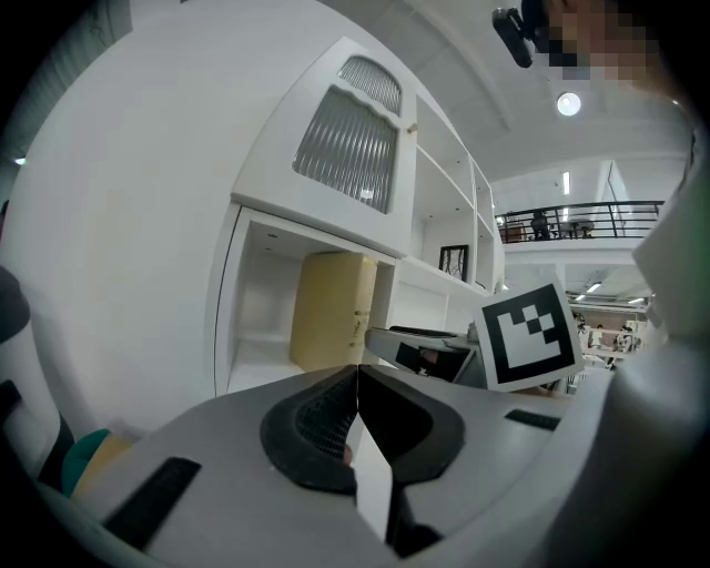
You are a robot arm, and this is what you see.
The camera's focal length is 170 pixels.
How far from the spot at (x=385, y=192) is the spot at (x=224, y=255)? Answer in millimetres. Answer: 275 millimeters.
Say the depth of the spot at (x=224, y=255). Answer in millimetres. Answer: 166 millimeters.
Is it the case that the spot at (x=335, y=175) is closer to the camera than the spot at (x=405, y=241)? Write 1 for yes and 0 for no. Answer: 1
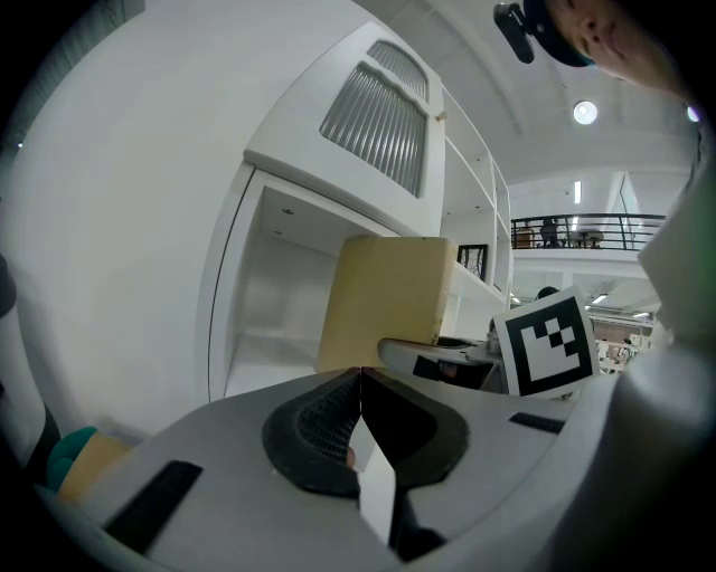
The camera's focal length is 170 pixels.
How far from the spot at (x=218, y=345) is the spot at (x=222, y=340)? Answer in millimetres. Answer: 7 millimeters.
Say the depth of the spot at (x=328, y=246). Answer in millimetres. Answer: 345 millimeters.
Is it the case that the spot at (x=228, y=231) is closer to the camera than the spot at (x=339, y=354)? Write 1 for yes and 0 for no. Answer: 1
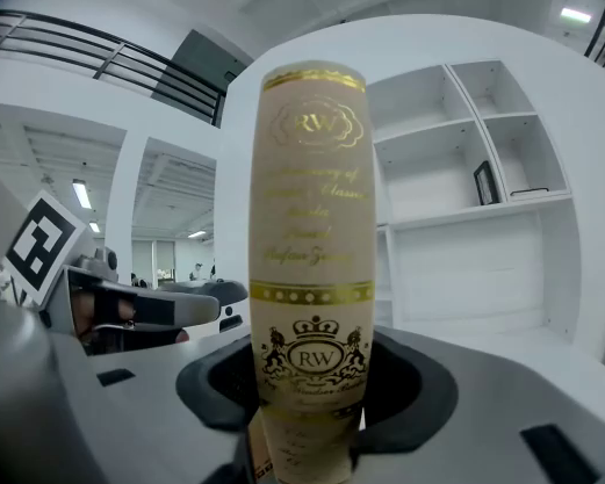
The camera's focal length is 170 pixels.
How far from the spot at (x=274, y=279) is the spot at (x=240, y=271)? Answer in millimetres. Answer: 1417 millimeters.
Say the depth of the spot at (x=376, y=333). Answer in millimetres. Answer: 83 millimeters.
Is it the case that the spot at (x=280, y=225) is closer to the camera than the spot at (x=240, y=271)? Write 1 for yes and 0 for no. Answer: 1
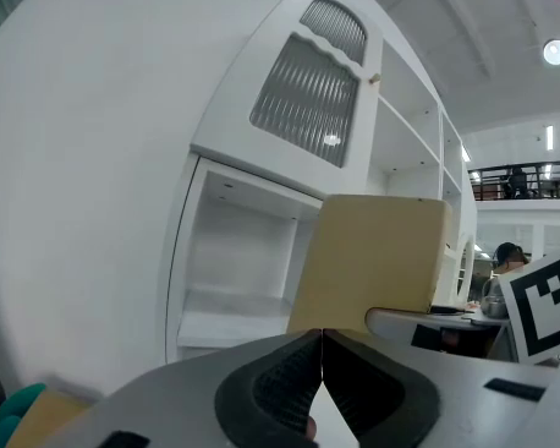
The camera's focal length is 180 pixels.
How far from the spot at (x=375, y=191) is the spot at (x=450, y=265)? Answer in millimetres. Answer: 485 millimeters.
Say the depth of the spot at (x=265, y=142). Answer in millimetres. Answer: 259 millimeters.
Is it the case that the spot at (x=285, y=182) is closer to the camera than the spot at (x=375, y=191)? Write 1 for yes and 0 for no. Answer: 1
